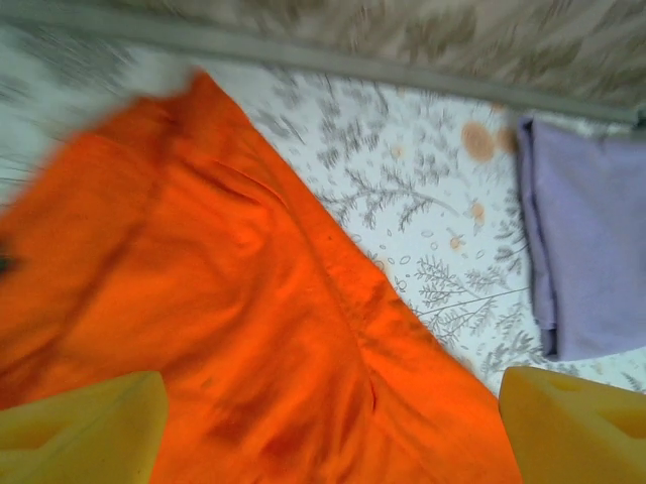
Going by the picture, should the purple shirt near (584, 242) be shifted left or right to make it less off-centre?
=> left
Panning which way, right or left, would bring the purple shirt near (584, 242) through the centre of the view before it exits?
=> right
If the photo were rotated a quarter turn clockwise, would the orange cloth near (202, 301) end up nearer the bottom or top?
=> top
